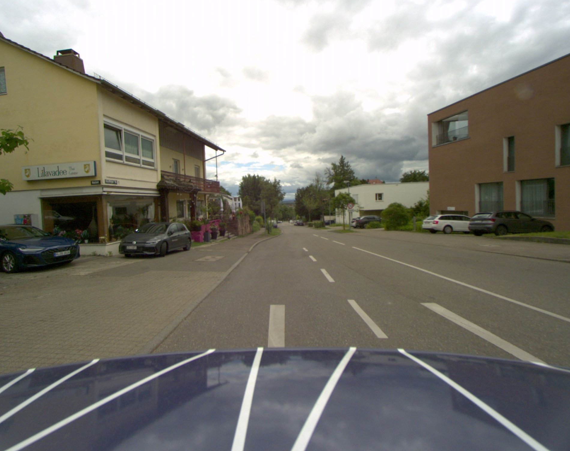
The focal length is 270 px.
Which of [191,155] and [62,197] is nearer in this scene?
[62,197]

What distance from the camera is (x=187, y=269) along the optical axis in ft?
29.1

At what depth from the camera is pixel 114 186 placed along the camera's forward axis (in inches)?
437

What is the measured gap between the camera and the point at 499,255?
37.5 feet

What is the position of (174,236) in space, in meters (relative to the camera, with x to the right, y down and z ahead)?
(-5.10, 0.47, 12.09)

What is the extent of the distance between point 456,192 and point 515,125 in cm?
674

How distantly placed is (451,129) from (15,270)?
37308 mm

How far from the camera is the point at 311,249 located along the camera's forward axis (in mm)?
14279

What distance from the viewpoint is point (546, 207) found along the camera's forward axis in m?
19.8

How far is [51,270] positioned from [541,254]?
17259 millimetres

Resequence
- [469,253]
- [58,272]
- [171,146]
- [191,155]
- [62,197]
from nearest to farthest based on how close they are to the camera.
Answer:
[58,272]
[62,197]
[469,253]
[171,146]
[191,155]

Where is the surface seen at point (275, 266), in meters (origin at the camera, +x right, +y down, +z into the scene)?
(-0.41, 1.38, 9.54)

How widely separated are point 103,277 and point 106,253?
384cm

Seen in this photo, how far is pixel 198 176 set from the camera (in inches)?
940

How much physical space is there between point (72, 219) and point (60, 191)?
4.61 m

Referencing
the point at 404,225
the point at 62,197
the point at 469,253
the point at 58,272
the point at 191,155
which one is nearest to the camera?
the point at 58,272

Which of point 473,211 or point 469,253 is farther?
point 473,211

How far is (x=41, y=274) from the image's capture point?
317 inches

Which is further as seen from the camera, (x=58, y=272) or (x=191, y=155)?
(x=191, y=155)

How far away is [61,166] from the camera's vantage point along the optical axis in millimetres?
10243

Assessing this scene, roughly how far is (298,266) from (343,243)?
856cm

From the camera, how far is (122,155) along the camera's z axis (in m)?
11.8

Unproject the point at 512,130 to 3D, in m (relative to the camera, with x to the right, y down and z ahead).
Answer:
(16.07, -6.84, 20.89)
